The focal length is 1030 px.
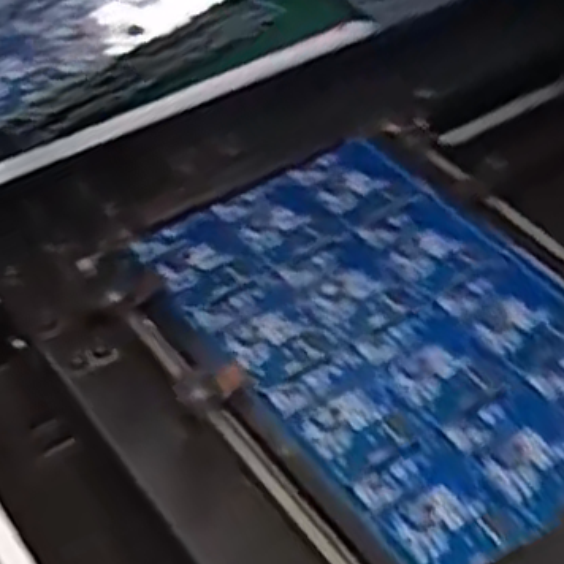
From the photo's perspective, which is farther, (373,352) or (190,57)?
(190,57)

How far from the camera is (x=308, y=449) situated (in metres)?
0.36

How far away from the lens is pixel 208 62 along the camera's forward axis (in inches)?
17.68

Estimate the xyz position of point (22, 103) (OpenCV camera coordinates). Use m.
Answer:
(-0.099, -0.068, 0.389)

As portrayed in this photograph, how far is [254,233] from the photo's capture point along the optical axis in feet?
1.45

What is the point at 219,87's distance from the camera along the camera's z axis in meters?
0.46

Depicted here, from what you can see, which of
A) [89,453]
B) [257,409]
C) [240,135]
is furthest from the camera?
[240,135]

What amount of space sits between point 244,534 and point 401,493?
0.06 metres

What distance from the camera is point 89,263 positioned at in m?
0.42

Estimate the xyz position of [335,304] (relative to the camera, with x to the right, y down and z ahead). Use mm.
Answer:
(21, 9, 413)

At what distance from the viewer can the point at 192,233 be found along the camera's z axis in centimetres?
44.4

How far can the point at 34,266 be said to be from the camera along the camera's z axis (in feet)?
1.51

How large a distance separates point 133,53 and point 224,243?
8.7cm

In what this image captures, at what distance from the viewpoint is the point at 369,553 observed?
0.34 m

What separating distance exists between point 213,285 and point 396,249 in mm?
80

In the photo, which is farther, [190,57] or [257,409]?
[190,57]

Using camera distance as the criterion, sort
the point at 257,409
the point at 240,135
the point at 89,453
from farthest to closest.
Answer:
the point at 240,135 → the point at 89,453 → the point at 257,409

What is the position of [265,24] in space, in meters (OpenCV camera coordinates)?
(-0.008, -0.114, 0.456)

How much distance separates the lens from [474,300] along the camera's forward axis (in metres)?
0.42

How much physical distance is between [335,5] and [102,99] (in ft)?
0.40

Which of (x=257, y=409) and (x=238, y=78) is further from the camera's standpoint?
(x=238, y=78)

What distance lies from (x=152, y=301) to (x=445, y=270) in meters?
0.12

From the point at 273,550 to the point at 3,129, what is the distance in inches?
7.50
